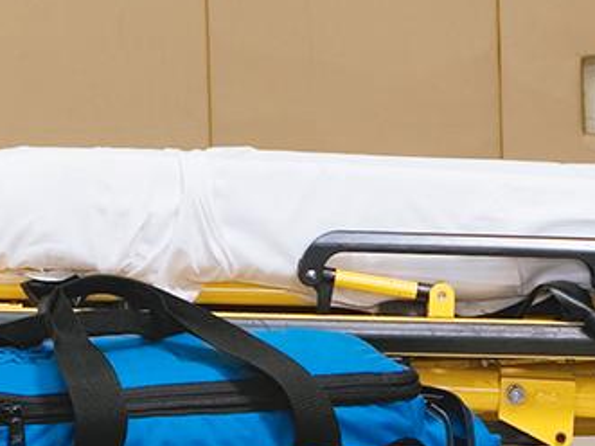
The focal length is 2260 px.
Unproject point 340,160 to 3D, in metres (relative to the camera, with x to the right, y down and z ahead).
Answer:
(0.05, -0.07, 2.65)

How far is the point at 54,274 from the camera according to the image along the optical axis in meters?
2.57

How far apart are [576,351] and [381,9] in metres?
2.61

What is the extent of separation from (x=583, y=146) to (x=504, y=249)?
99.6 inches

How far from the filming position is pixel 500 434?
110 inches

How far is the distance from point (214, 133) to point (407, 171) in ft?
7.99

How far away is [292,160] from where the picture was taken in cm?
259

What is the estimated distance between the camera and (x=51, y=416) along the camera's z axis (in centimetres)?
189

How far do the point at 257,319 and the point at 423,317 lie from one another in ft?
0.63

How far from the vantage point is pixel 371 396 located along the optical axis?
6.51ft

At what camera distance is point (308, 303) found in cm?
257

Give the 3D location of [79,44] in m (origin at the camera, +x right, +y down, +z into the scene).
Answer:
(-0.48, -0.40, 5.00)

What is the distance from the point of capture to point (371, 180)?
256 cm

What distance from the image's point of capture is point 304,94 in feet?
16.4

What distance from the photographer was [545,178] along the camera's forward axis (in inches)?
103

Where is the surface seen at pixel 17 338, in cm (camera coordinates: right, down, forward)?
(-25, 10, 204)
